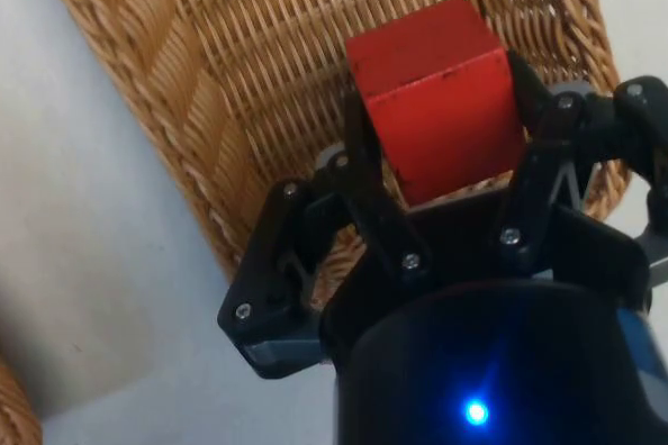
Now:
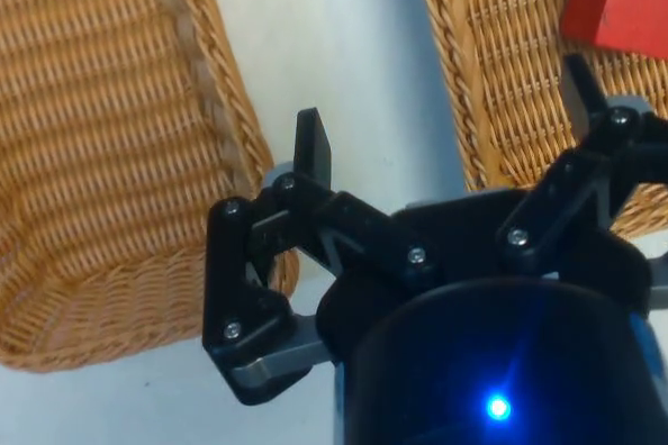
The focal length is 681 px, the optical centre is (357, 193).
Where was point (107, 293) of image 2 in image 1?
out of view
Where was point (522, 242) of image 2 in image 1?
moved
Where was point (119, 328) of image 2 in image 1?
out of view
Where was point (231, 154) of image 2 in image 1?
out of view
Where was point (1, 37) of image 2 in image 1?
out of view
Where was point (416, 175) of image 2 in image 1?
[196, 255]
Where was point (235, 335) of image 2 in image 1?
moved
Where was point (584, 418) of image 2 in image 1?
on the gripper
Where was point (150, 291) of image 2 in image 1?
out of view
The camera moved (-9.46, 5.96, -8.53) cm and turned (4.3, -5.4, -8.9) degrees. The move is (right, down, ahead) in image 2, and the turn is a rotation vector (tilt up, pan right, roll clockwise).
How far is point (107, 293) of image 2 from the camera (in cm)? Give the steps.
Same point in image 1: out of view, so can't triangulate
Estimated depth ≈ 42.9 cm
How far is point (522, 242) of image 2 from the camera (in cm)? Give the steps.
Same point in image 1: it moved, so can't triangulate
Estimated depth ≈ 13.3 cm
